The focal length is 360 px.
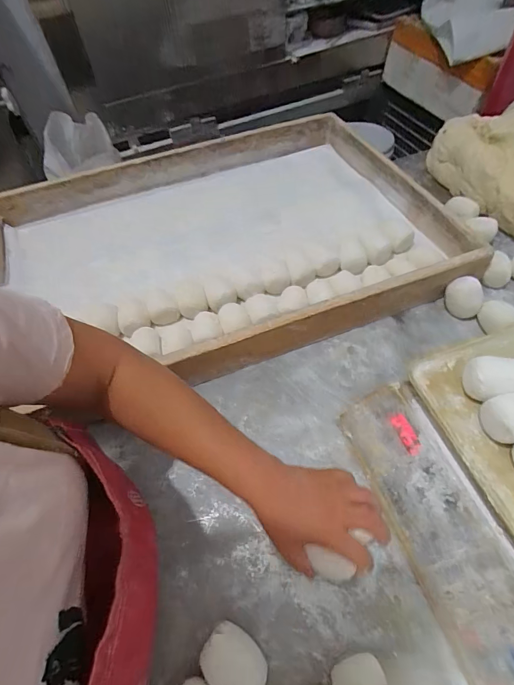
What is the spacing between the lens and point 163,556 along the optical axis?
16.07 inches

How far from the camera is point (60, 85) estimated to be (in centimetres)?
134.7

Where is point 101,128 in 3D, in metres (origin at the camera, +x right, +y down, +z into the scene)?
(-0.511, -0.696, 1.210)

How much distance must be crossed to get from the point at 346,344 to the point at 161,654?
0.457 meters

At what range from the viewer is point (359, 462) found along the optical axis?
0.460 meters

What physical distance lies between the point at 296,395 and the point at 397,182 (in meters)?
0.515

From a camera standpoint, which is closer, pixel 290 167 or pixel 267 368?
pixel 267 368

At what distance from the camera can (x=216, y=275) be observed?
2.057 ft

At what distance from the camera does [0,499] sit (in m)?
0.215

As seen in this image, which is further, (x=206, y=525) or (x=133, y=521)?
(x=206, y=525)

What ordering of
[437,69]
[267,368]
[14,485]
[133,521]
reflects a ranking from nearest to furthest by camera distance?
[14,485], [133,521], [267,368], [437,69]

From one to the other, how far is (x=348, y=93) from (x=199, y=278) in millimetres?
1475

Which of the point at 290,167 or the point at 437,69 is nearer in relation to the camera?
the point at 290,167

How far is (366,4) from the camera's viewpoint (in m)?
1.403

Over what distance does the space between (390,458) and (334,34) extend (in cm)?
166.6

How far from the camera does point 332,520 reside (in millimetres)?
366

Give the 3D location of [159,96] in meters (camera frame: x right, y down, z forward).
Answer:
(-0.360, -0.904, 1.370)

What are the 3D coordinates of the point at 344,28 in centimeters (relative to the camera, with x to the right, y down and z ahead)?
(33.5, -119.8, 143.9)

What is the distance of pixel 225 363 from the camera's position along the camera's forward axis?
0.534 m

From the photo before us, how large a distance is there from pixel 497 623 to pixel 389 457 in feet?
0.572

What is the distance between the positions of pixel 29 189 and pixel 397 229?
74.1 cm

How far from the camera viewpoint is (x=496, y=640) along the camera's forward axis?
323mm

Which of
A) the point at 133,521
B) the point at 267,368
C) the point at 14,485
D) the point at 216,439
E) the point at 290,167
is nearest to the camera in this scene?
the point at 14,485
